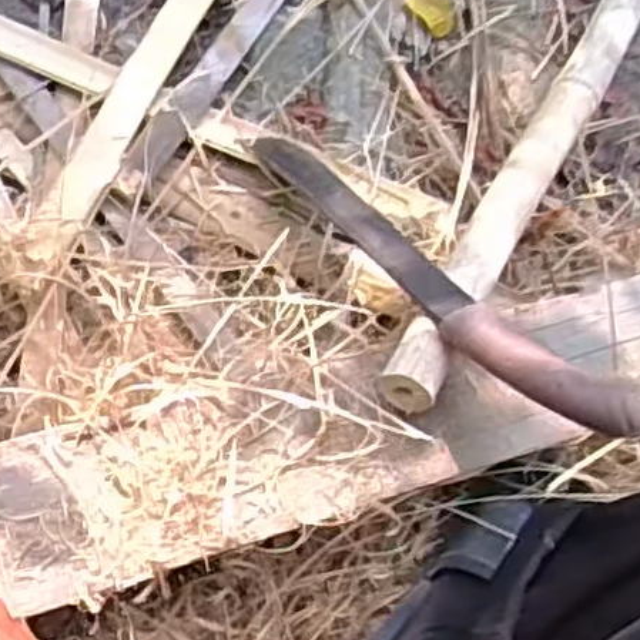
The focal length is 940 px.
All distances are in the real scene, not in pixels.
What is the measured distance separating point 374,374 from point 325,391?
38 millimetres

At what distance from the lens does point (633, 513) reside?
503 millimetres

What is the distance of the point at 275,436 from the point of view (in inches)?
24.29

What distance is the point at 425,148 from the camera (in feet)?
2.939

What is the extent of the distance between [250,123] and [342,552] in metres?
0.376

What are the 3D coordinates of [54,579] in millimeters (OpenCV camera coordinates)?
(-163, 160, 555)

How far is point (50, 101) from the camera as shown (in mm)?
812

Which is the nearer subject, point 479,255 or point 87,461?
point 87,461

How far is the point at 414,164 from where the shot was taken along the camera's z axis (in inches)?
35.12

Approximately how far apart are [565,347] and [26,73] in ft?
1.642

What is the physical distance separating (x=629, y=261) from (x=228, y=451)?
1.400 feet

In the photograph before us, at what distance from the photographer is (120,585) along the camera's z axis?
563 millimetres

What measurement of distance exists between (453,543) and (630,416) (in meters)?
0.196

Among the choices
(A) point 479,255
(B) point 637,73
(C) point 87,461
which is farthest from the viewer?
(B) point 637,73

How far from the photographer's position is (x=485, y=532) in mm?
685

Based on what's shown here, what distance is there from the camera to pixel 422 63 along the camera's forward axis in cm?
94.4

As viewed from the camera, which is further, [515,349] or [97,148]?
[97,148]

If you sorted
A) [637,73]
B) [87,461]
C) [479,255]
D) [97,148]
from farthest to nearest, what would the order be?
[637,73] → [97,148] → [479,255] → [87,461]

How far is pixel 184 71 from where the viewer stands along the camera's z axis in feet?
2.741

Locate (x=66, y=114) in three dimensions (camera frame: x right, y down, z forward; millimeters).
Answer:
(-219, -176, 805)

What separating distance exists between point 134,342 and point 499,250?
0.274 meters

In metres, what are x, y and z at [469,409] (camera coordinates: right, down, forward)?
(0.102, 0.064, 0.680)

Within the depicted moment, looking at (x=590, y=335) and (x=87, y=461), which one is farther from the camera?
(x=590, y=335)
